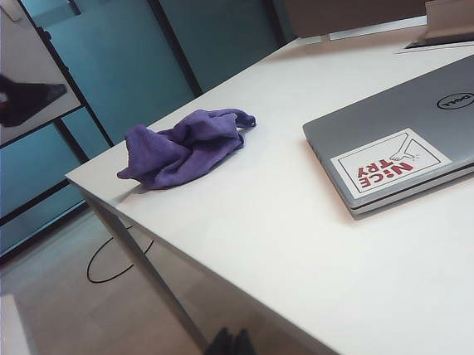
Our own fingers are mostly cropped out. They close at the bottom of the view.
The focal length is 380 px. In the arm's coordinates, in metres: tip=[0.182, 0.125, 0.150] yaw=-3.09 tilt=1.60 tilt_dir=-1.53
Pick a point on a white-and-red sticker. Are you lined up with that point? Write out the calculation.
White-and-red sticker: at (390, 162)
Going straight down, the gripper lands: below the image
Offset right in the image ≈ 0.091 m
Offset up in the image ≈ 0.282 m
Image right, in the arm's axes = (cos(yaw), sin(yaw)) = (cos(-3.09), sin(-3.09)) = (-0.999, -0.052)
Image up, in the arm's axes = (-sin(yaw), cos(yaw)) = (0.052, -0.999)
Move = offset right · image right + offset up · image up = 0.091 · (-0.999, -0.052) + 0.282 · (0.052, -0.999) = (-0.076, -0.286) m
Goal = tip + move = (0.182, 0.125) + (-0.076, -0.286) = (0.106, -0.161) m
Distance to move = √((-0.076)² + (-0.286)²) = 0.296 m
Lined up (within 0.02 m)? 0.296 ≥ 0.02, so no
